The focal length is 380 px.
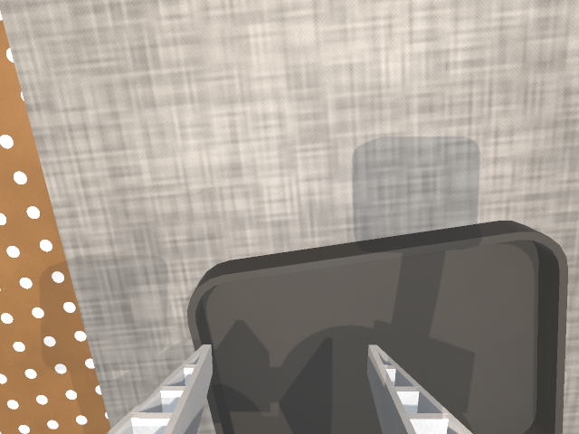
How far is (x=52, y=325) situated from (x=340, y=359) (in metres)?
0.179

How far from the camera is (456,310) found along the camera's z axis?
0.751ft

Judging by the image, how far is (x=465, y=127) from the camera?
0.204 m

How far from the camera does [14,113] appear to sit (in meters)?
0.203

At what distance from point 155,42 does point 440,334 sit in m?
0.229

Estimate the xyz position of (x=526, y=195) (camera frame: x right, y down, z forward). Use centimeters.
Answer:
(13.2, -1.2, 21.3)

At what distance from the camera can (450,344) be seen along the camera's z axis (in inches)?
9.25

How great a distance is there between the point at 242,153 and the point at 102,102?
0.077m

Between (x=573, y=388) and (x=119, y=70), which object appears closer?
(x=119, y=70)

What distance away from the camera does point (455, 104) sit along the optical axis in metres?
0.201

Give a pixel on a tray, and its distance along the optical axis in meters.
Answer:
(408, 307), 0.229 meters

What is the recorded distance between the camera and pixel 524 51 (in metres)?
0.194

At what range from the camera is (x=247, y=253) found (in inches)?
8.78

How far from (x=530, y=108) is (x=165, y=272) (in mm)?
220

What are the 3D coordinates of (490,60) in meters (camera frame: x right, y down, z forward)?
(0.102, -0.080, 0.195)

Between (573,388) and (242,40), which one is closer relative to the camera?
(242,40)

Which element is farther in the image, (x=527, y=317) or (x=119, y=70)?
(x=527, y=317)

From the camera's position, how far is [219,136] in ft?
0.674
